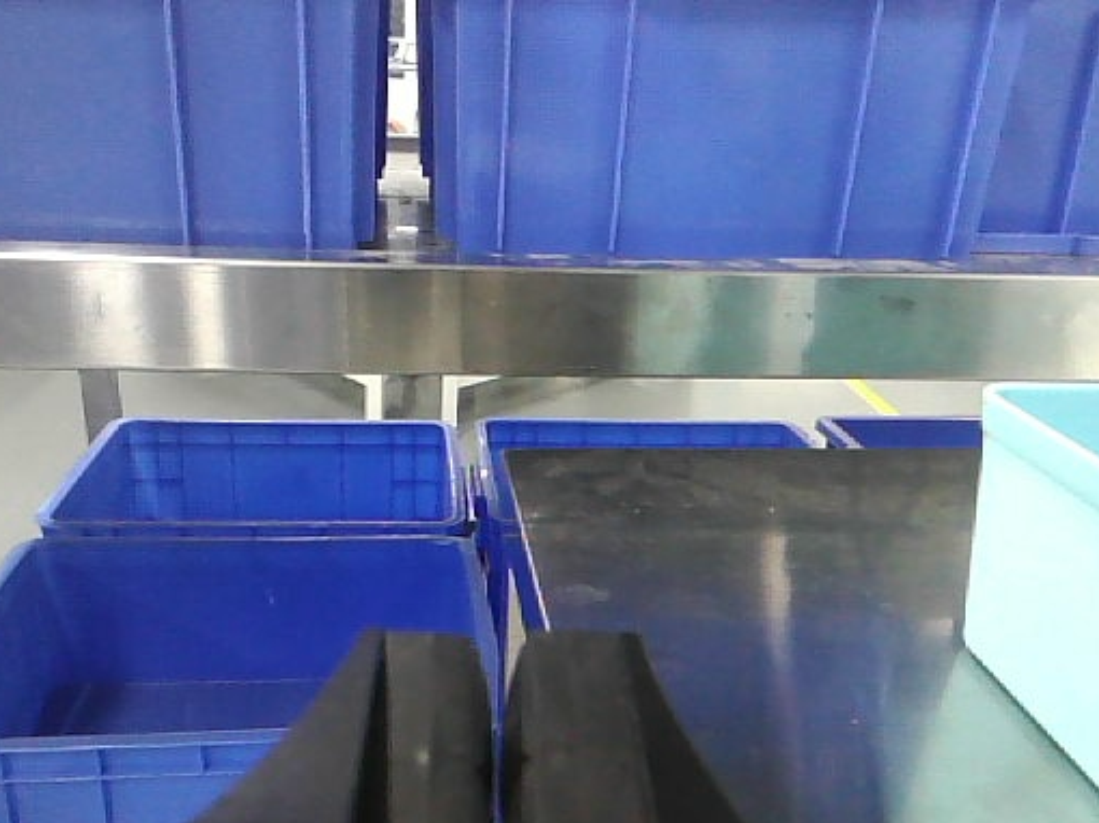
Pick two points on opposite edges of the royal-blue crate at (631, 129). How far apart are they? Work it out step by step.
Physical span ≈ 32.6 cm
Edge pixels: (434, 129), (998, 129)
Span in the image = 998 - 434 = 564 px
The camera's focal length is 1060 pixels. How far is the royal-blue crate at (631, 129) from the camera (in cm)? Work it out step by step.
Distance = focal length × physical span / span in the image = 1060 × 32.6 / 564 = 61.3 cm
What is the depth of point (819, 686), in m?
0.392
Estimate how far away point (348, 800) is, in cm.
8.2
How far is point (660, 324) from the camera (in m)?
0.570
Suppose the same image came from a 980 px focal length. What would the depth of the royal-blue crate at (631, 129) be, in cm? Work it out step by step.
Distance = focal length × physical span / span in the image = 980 × 32.6 / 564 = 56.6 cm
